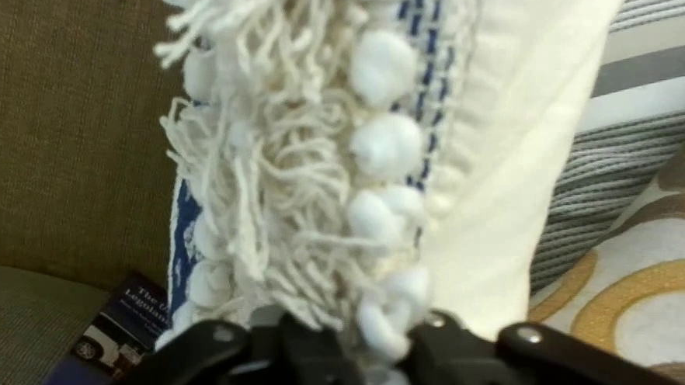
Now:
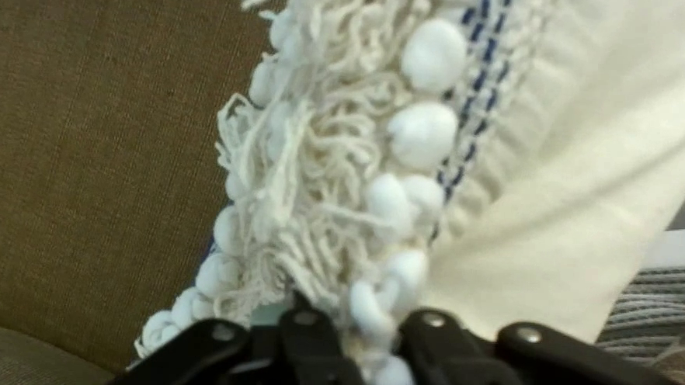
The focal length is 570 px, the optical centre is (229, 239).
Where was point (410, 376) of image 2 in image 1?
moved
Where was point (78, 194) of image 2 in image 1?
[37, 118]
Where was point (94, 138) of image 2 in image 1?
[44, 56]
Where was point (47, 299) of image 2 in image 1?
[22, 229]
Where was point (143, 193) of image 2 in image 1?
[107, 109]
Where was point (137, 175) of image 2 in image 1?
[99, 91]
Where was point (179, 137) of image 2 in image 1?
[137, 46]
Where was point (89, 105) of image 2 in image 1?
[33, 21]
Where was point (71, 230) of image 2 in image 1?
[36, 156]
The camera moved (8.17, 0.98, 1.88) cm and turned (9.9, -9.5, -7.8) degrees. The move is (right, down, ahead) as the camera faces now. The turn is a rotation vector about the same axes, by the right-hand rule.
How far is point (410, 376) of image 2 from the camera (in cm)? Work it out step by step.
In image 1: it moved, so can't triangulate
Depth ≈ 13.0 cm
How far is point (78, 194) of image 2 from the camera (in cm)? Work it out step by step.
In image 1: (37, 118)
Lens distortion: small
Corrected for the turn = (37, 118) rotated by (-9.9, 9.5, 7.8) degrees = (151, 204)
Disparity in x = 151 − 78 = 73 px
Pixels from centre = 151 − 229 = -78 px
Depth = (focal length × move right − pixels from centre × move ahead) ÷ disparity = (570 × 8.17 − (-78) × 1.88) ÷ 73 = (4656.9 − (-146.64)) ÷ 73 = 4803.54 ÷ 73 = 65.8 cm
